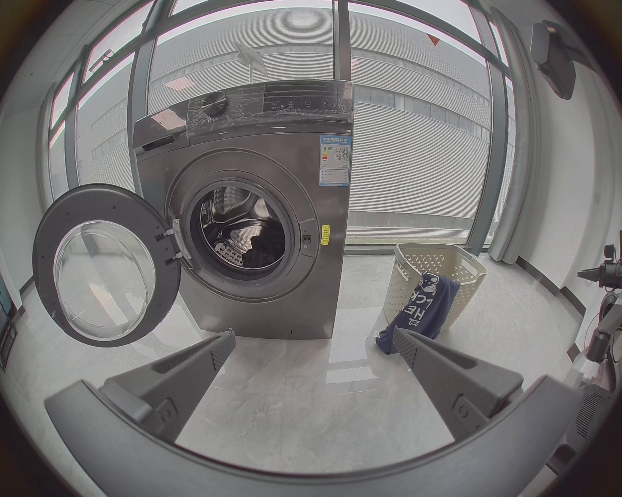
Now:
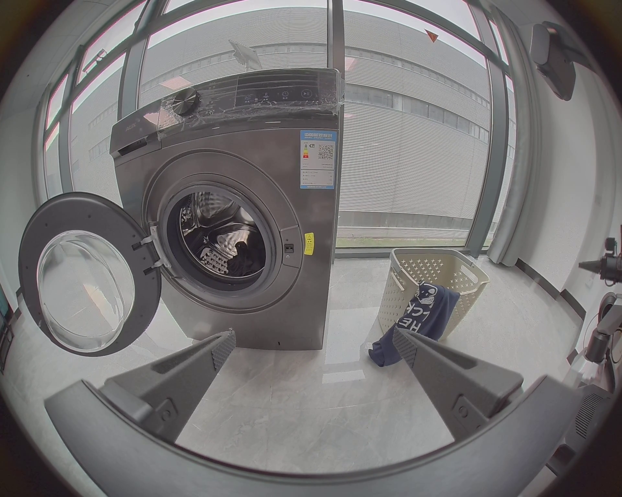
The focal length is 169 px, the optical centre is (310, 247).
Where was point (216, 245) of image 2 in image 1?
[229, 240]
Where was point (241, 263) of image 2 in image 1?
[256, 256]
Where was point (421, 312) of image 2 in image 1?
[424, 299]
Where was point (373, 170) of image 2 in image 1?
[377, 170]
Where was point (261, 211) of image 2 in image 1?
[282, 205]
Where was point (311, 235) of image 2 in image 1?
[327, 227]
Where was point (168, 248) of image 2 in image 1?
[190, 240]
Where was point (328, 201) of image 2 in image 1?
[343, 198]
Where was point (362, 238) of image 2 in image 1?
[367, 236]
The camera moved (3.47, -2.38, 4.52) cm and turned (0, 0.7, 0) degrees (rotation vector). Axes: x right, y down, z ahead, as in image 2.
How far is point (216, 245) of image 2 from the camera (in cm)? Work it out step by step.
Match in image 1: (229, 240)
Lens distortion: too large to triangulate
Depth ≈ 63.7 cm
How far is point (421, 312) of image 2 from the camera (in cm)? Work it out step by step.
Match in image 1: (424, 299)
Lens distortion: too large to triangulate
Depth ≈ 42.9 cm
